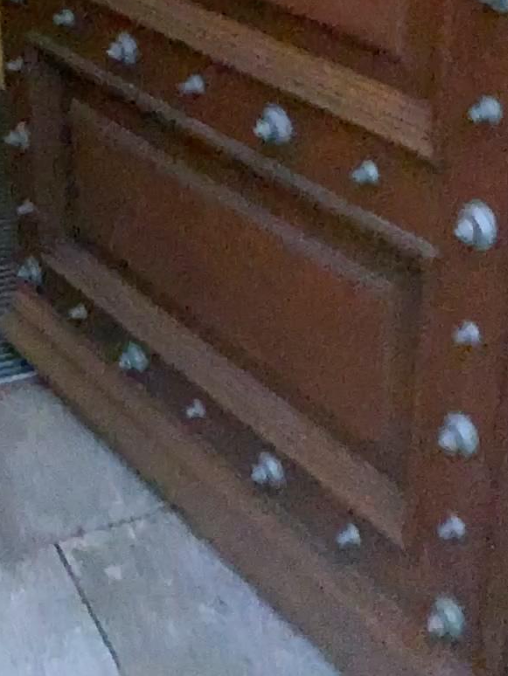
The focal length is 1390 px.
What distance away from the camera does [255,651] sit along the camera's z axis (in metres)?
2.15

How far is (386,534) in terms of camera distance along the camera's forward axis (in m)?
2.04

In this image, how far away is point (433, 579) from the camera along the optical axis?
1.98 meters

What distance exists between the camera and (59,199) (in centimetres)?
262

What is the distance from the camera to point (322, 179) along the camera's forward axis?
189 centimetres

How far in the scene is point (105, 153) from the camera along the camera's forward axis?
243cm

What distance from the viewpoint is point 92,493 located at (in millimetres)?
2487

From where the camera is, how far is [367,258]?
1.88 m

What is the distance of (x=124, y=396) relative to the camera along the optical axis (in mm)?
2549
